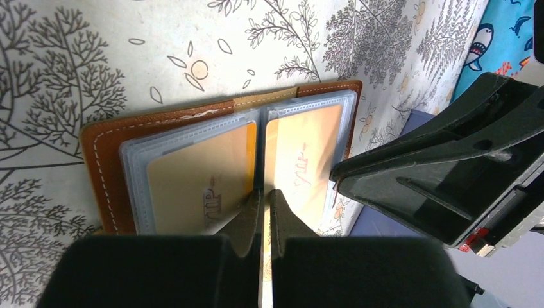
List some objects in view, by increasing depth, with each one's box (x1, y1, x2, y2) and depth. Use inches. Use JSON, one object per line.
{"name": "blue shark print fabric", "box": [0, 0, 488, 308], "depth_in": 3.0}
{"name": "brown leather card holder", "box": [80, 81, 362, 234], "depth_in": 3.4}
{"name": "beige plastic card", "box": [148, 123, 257, 235], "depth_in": 4.5}
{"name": "beige plastic card", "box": [265, 105, 343, 228], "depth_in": 6.1}
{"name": "blue shark print fabric", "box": [452, 0, 534, 101], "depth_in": 13.6}

